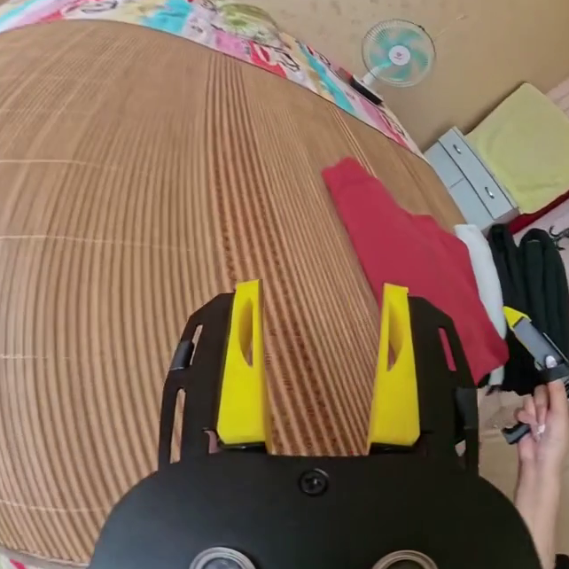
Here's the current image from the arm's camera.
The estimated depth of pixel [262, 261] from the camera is 11 in.
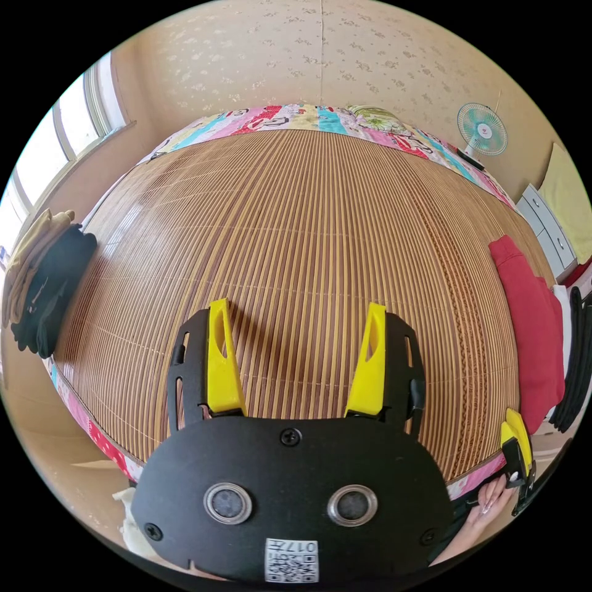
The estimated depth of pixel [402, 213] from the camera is 11 in.
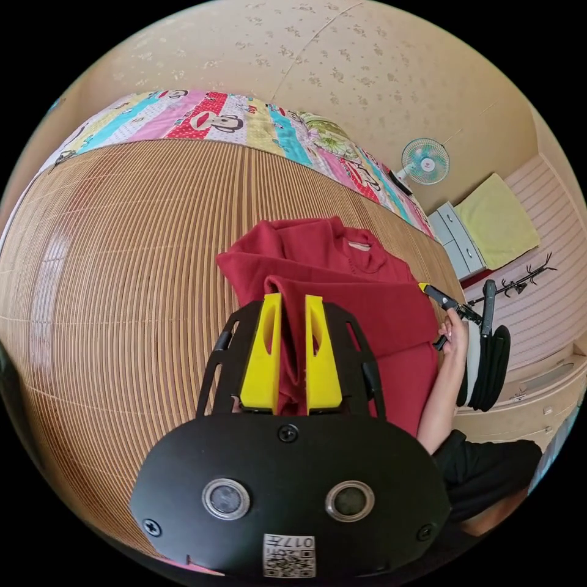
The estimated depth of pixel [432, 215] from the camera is 71 in.
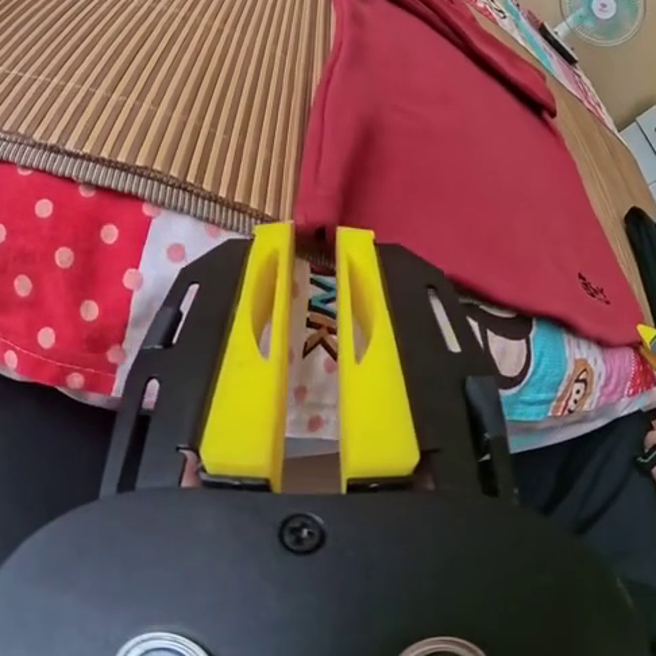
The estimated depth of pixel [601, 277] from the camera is 20 in.
